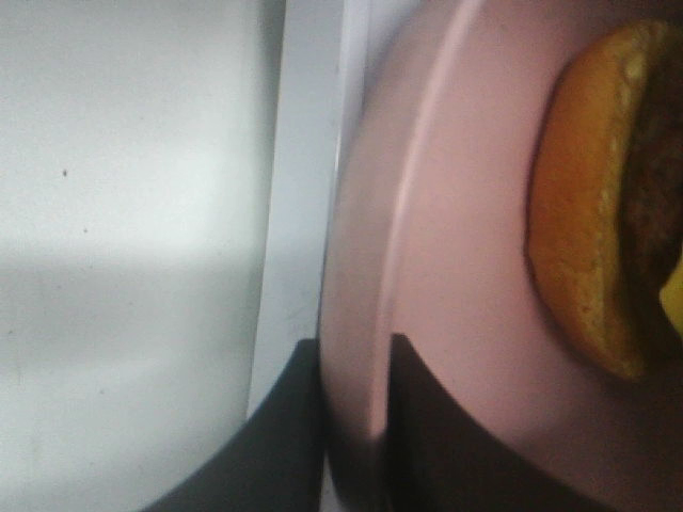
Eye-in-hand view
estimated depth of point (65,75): 0.13 metres
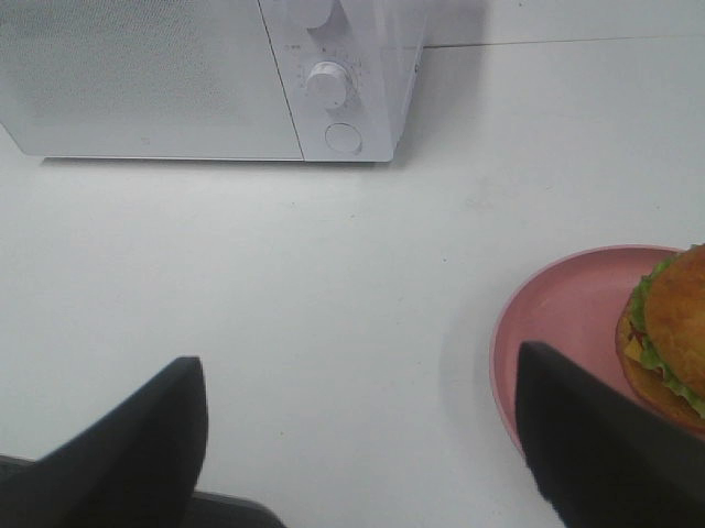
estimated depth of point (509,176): 0.51 metres
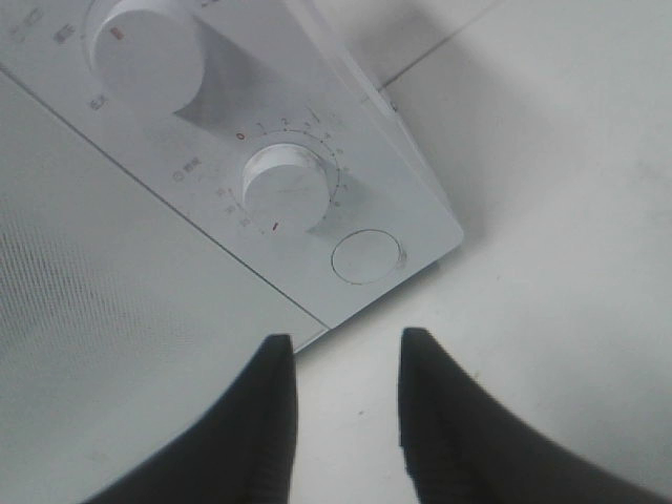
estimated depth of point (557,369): 0.22 metres
